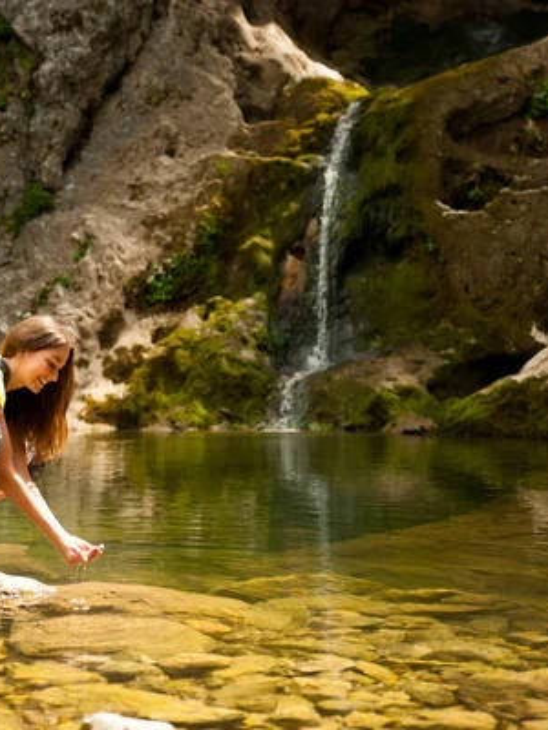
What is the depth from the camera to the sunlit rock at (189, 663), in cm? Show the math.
Edges: (156, 665), (231, 661)
Physical size across the line of sight ≈ 26.8 cm
Apparent size = sqrt((231 - 156)^2 + (665 - 661)^2) = 75 px
Focal length ≈ 990 px
Depth = focal length * physical size / apparent size = 990 * 26.8 / 75 = 353.8 cm
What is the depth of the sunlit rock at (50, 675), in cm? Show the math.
Edges: (7, 674), (99, 674)
Physical size across the line of sight ≈ 31.3 cm
Apparent size = 99 - 7 = 92 px
Depth = focal length * physical size / apparent size = 990 * 31.3 / 92 = 336.8 cm
